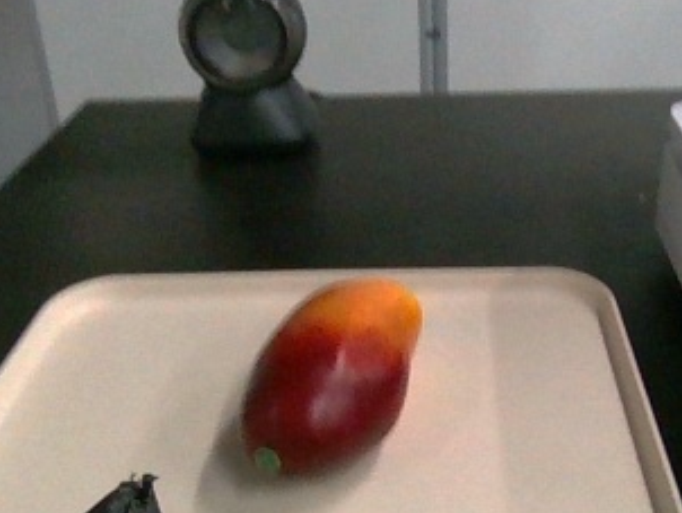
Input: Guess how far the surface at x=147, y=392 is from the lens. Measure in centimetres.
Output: 44.9cm.
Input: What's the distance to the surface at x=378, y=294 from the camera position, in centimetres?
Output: 41.4cm.
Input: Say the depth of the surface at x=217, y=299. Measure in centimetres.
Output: 52.2cm.
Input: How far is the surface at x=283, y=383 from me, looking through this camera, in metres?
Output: 0.361m.
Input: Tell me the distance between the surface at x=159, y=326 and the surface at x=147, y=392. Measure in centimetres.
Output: 6.1cm.
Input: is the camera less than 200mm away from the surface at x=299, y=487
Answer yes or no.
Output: No.
